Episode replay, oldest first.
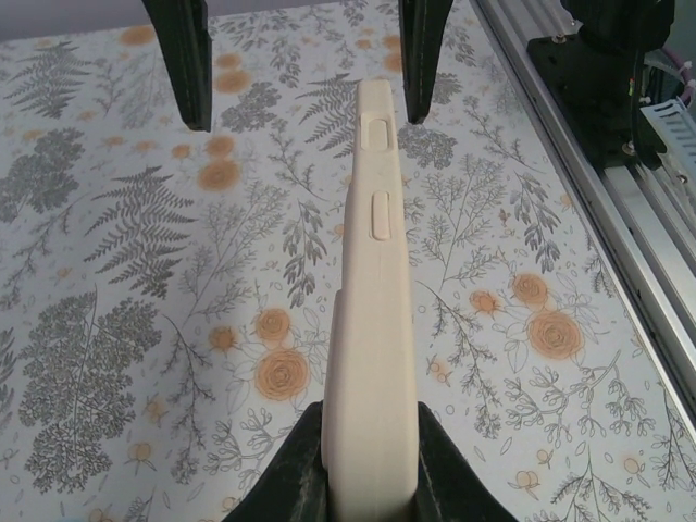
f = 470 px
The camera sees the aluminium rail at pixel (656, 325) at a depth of 34.7cm.
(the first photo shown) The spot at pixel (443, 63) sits 53.6cm from the camera.
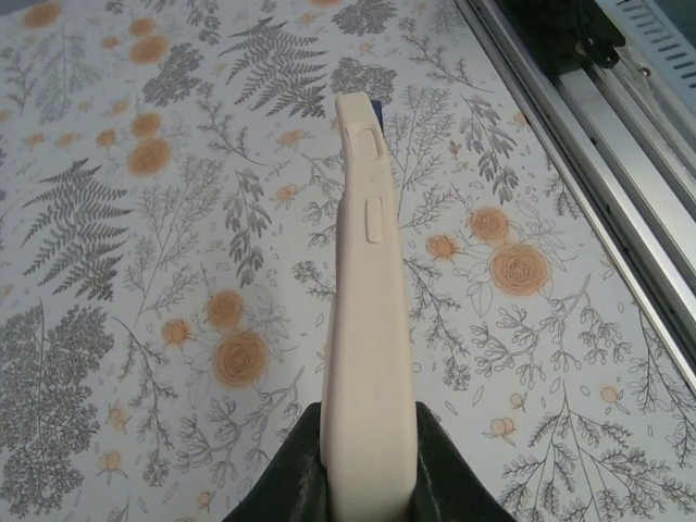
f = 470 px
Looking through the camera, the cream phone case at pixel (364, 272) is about 8.7cm away.
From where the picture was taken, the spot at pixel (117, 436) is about 31.9cm away.
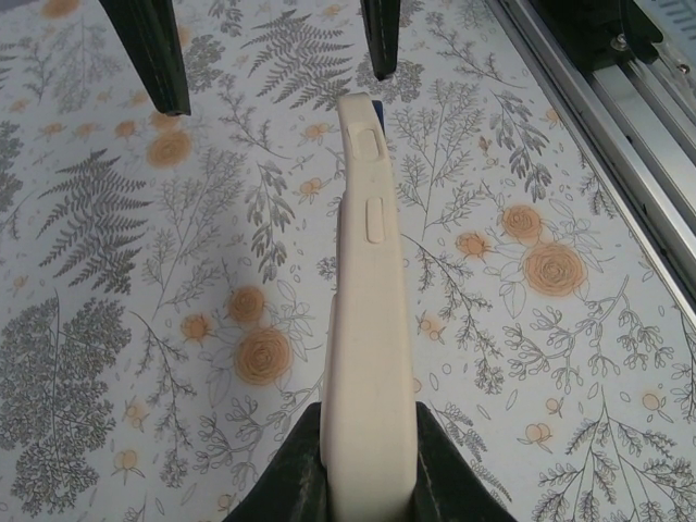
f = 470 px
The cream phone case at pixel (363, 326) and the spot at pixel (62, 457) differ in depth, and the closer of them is the cream phone case at pixel (363, 326).
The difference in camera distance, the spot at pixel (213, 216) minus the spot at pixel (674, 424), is 11.5cm.
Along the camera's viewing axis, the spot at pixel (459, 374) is 29.2cm out.
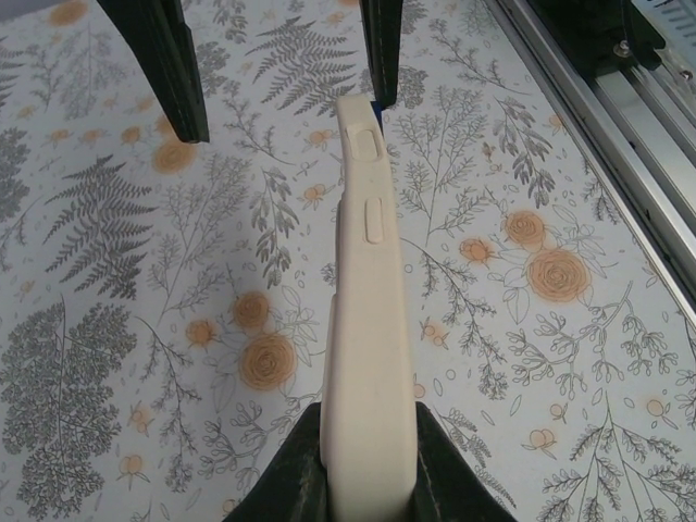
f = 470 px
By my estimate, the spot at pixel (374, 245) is 9.3cm from the camera.
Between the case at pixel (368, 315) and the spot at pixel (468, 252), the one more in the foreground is the case at pixel (368, 315).
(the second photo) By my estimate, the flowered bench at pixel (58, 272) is 38.7cm from the camera.
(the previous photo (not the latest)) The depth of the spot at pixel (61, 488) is 30.0cm.
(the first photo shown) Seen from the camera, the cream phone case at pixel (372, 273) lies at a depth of 8.6cm.
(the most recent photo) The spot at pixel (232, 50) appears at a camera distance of 47.2cm.
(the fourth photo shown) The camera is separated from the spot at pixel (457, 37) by 43.0cm.
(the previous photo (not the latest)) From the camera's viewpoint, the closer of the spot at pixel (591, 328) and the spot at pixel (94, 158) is the spot at pixel (591, 328).
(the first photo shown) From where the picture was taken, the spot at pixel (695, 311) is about 34.6cm away.
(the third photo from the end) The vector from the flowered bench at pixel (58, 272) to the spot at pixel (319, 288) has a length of 22.1cm.
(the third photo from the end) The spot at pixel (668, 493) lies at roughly 25.5cm from the camera.
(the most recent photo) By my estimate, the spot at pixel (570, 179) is 34.4cm from the camera.
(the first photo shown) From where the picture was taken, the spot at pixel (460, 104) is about 49.5cm away.
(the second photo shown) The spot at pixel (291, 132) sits 41.3cm from the camera.
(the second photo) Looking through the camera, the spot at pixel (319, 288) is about 34.3cm away.
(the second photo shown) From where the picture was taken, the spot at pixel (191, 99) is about 45.0cm away.
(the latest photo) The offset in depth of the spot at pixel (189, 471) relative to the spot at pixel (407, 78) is -12.2cm.
